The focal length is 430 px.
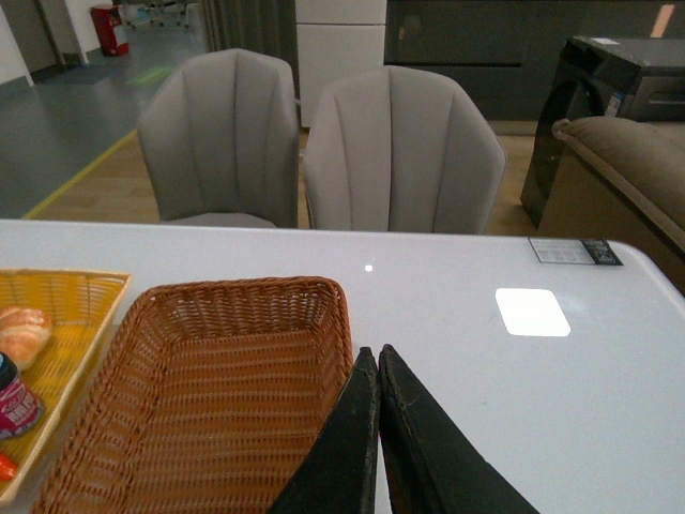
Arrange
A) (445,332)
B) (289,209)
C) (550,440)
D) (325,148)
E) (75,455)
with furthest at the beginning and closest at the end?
1. (289,209)
2. (325,148)
3. (445,332)
4. (550,440)
5. (75,455)

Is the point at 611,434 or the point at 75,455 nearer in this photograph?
the point at 75,455

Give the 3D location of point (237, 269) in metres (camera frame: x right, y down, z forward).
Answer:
(-0.160, 0.011, 0.644)

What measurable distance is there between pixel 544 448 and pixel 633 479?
0.269ft

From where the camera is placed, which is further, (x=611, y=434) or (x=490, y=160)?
(x=490, y=160)

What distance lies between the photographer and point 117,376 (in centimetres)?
41.4

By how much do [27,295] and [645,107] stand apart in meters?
1.75

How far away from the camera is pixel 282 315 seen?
0.52 meters

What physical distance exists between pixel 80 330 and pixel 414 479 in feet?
1.88

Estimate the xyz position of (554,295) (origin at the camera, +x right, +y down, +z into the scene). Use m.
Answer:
(0.316, 0.049, 0.634)

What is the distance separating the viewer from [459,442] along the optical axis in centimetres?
6.8

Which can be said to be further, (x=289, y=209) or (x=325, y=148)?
(x=289, y=209)

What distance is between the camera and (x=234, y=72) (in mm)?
1076

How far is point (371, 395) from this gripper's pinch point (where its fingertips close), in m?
0.02

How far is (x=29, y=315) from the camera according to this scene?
0.48 meters

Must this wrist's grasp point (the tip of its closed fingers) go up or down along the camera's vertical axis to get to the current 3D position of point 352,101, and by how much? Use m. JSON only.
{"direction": "up", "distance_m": 0.383}

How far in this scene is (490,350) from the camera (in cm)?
53.5

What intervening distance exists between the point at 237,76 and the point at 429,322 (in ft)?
2.77

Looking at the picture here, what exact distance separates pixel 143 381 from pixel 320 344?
7.56 inches

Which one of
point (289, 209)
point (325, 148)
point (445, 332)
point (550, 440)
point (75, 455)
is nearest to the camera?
point (75, 455)

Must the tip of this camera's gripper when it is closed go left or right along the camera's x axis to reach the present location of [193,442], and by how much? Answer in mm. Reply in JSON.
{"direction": "left", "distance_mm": 151}

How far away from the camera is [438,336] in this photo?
0.54m

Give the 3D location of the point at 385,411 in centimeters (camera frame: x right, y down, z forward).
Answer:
(0.8, 2.9, 8.3)

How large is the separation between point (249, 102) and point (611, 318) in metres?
0.92

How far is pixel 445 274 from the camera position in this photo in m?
0.66

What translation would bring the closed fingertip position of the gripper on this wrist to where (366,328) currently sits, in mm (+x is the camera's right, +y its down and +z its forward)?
(22, 61, 441)

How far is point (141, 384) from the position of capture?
437 millimetres
